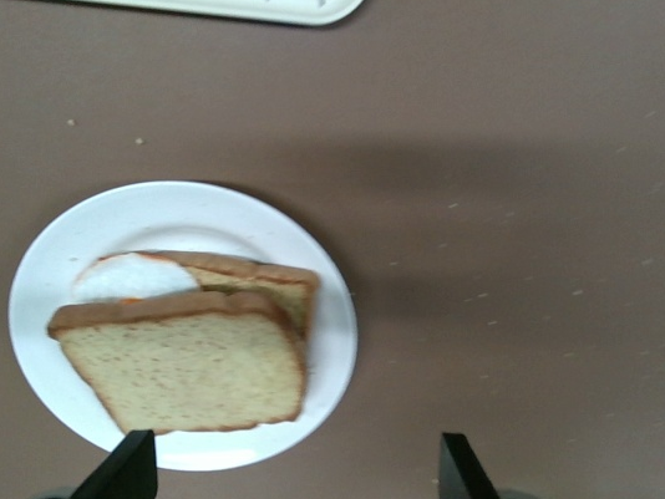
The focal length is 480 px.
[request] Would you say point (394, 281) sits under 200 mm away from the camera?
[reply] no
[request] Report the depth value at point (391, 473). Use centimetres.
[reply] roughly 42.1 cm
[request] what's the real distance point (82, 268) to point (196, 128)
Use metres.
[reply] roughly 0.117 m
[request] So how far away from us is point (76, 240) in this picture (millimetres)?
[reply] roughly 297 mm
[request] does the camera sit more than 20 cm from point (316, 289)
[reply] yes
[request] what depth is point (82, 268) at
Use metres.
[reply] roughly 0.311 m
